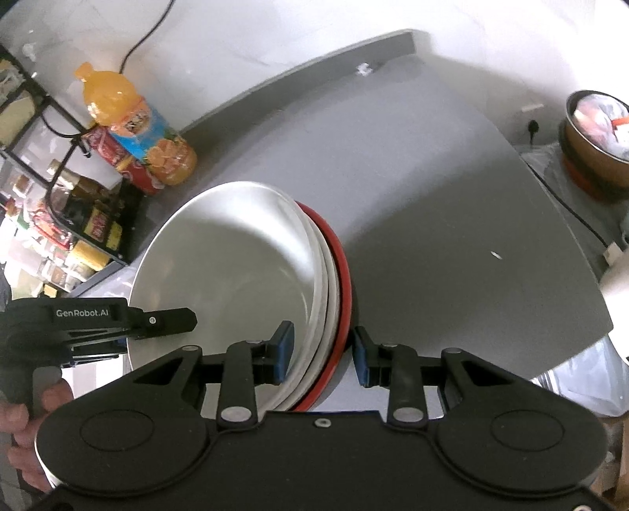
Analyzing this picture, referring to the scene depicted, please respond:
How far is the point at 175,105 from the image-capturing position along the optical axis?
0.410 metres

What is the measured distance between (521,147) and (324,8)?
491 mm

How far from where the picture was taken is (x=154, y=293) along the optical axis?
178 millimetres

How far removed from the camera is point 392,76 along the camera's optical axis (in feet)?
1.262

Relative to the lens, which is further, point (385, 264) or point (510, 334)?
point (385, 264)

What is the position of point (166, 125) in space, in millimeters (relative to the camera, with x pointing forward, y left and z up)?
(389, 258, 218)

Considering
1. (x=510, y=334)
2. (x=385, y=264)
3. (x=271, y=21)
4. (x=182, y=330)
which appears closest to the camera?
(x=182, y=330)

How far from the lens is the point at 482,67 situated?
430 millimetres

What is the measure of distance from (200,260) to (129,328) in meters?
0.071

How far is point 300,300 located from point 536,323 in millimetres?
190

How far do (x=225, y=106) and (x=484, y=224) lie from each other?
17.09 inches

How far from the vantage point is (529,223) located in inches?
8.84

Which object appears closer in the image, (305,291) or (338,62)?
(305,291)

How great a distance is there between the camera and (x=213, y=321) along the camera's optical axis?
0.201m

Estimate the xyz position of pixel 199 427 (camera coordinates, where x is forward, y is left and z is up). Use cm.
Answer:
(4.9, 2.6, -3.4)

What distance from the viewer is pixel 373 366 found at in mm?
94

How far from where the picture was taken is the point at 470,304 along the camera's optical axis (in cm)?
21.9

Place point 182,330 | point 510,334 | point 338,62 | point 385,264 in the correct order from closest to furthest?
point 182,330, point 510,334, point 385,264, point 338,62

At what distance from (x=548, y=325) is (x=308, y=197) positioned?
27.8 centimetres

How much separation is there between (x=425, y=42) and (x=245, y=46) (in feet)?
1.002

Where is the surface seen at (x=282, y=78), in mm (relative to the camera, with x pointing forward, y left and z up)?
(407, 69, 294)

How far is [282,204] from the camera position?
0.150 meters

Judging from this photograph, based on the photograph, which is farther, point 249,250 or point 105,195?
point 105,195
